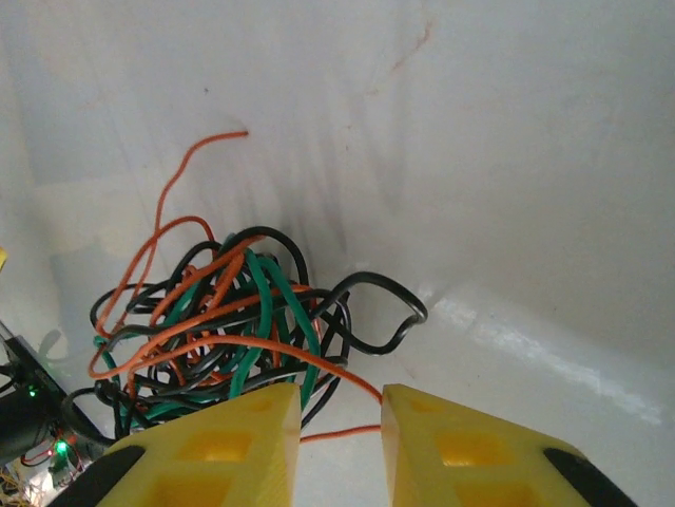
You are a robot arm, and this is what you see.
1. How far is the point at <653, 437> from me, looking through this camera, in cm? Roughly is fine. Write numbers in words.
Ten centimetres
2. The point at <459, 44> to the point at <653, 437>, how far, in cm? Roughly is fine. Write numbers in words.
Ten centimetres
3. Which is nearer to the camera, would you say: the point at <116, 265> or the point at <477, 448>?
The point at <477, 448>
